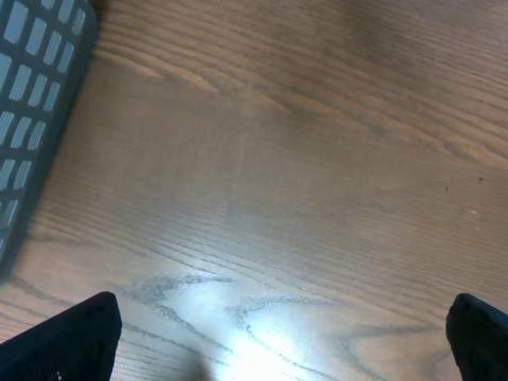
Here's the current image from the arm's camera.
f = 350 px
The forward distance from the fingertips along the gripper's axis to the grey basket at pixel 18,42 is 18.7 centimeters.
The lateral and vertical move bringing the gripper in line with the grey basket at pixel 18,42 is 18.5 centimeters to the left and 6.1 centimeters up.
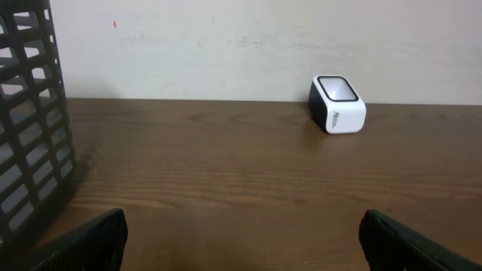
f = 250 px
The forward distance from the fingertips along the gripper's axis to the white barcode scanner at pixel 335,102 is 39.3 centimeters.
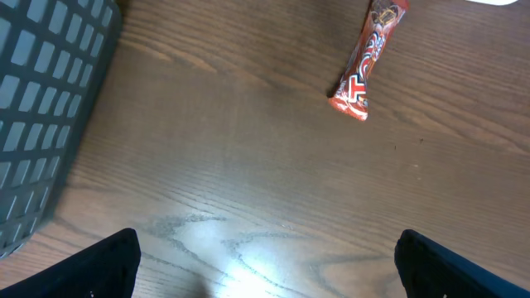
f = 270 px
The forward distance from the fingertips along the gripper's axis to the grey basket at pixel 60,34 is 18.8 centimeters.
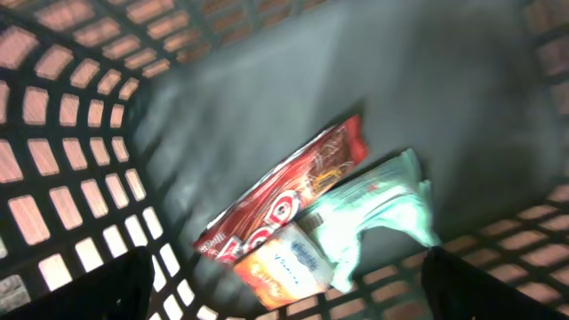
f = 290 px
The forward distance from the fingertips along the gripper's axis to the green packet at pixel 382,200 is 11.4 centimeters.
